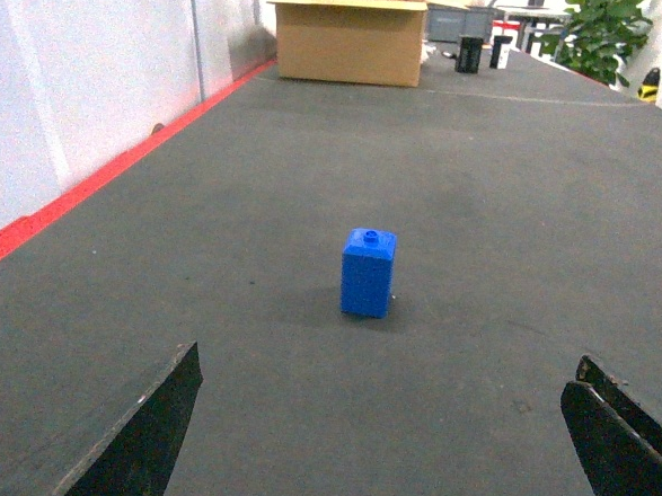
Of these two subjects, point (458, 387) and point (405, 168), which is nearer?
point (458, 387)

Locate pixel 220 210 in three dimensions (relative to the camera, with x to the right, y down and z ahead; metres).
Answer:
(-0.156, -0.054, 0.644)

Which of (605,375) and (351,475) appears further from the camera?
(351,475)

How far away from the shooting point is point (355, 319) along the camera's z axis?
1.443ft

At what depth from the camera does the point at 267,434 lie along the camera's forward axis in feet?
1.08

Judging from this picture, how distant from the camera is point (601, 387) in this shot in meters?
0.09

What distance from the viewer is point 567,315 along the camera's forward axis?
451 mm

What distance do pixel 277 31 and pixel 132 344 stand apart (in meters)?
1.28

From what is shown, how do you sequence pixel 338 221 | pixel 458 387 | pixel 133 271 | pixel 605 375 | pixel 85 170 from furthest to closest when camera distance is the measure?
pixel 85 170 > pixel 338 221 > pixel 133 271 > pixel 458 387 > pixel 605 375

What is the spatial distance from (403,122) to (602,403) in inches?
41.45

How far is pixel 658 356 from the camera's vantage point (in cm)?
40.1

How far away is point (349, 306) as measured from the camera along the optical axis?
44.4 centimetres

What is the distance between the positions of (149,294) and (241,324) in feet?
0.36

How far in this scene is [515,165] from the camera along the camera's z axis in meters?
0.85

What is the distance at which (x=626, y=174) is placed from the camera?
82.8cm

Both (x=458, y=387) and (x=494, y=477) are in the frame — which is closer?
(x=494, y=477)

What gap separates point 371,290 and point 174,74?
33.75 inches

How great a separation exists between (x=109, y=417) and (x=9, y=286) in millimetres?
496

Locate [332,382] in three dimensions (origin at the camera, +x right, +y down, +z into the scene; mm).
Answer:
(1, 111, 371)

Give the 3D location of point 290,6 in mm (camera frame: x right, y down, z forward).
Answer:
(-125, -744, 1387)

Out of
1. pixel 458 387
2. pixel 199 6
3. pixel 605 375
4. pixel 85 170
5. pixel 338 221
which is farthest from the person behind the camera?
pixel 199 6

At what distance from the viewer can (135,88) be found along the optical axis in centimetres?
89.1

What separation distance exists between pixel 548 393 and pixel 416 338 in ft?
0.39
